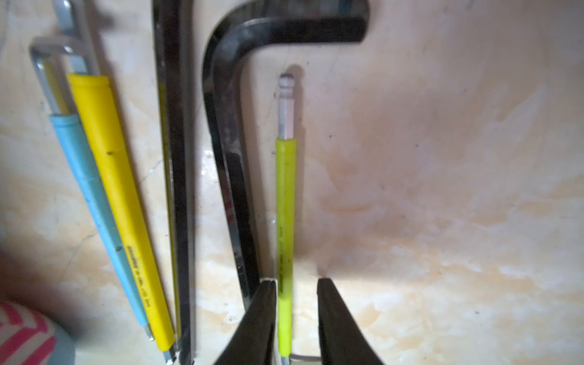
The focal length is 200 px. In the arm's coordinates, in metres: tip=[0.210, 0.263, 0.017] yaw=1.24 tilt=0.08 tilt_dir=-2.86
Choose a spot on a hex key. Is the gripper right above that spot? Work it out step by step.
Hex key: pixel (262, 23)
Where the gripper would land: (294, 286)
Gap right in the picture ≈ -0.010 m
Gap up in the picture ≈ 0.099 m
Picture right, in the arm's axes = (cos(yaw), sin(yaw)) = (cos(1.24), sin(1.24)) = (0.325, 0.946)
Picture up, in the arm's axes = (-sin(yaw), cos(yaw)) = (-0.946, 0.325)
Move = gap right × picture right + gap up × picture up = -0.010 × (0.325, 0.946) + 0.099 × (-0.946, 0.325) = (-0.097, 0.023) m
Target = tip + move = (0.210, 0.263) + (-0.097, 0.023) = (0.113, 0.286) m
Distance to move = √((-0.097)² + 0.023²) = 0.100 m
Lined up (within 0.02 m)? 0.100 ≥ 0.02, so no
